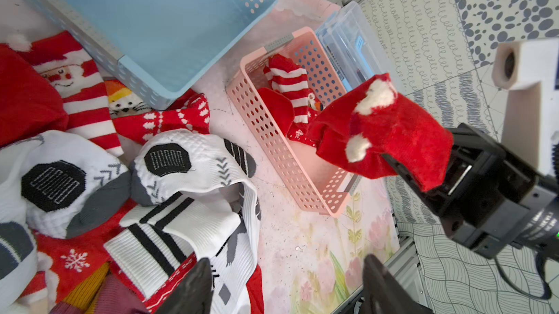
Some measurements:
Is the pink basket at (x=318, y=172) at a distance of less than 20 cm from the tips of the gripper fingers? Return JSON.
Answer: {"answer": false}
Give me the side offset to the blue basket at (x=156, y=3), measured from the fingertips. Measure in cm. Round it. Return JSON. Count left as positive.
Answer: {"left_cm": 21}
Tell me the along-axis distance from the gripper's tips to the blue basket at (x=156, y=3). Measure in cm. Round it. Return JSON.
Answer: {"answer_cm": 35}
